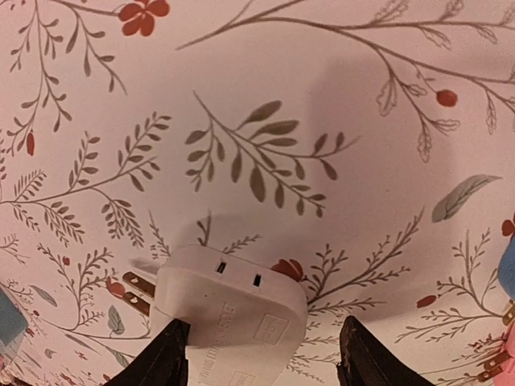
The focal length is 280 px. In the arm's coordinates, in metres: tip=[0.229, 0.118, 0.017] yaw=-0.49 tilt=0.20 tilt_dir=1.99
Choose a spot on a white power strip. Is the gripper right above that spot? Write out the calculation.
White power strip: at (245, 310)
Spot straight below the gripper: (262, 332)
Gap right in the picture: about -0.004 m
Gap up in the picture: about 0.015 m
Picture right, in the arm's axes = (cos(yaw), sin(yaw)) = (cos(-0.49), sin(-0.49)) = (0.882, -0.471)
Picture up, in the arm's axes = (-sin(yaw), cos(yaw)) = (0.471, 0.882)
Move = gap right * picture right + gap up * picture up = -0.004 * (0.882, -0.471) + 0.015 * (0.471, 0.882) = (0.004, 0.015) m
Goal = tip + move = (0.229, 0.118) + (0.004, 0.015) = (0.233, 0.133) m
Distance to move = sqrt(0.004^2 + 0.015^2) = 0.016 m
Lined up (within 0.02 m)? 0.016 < 0.02, so yes
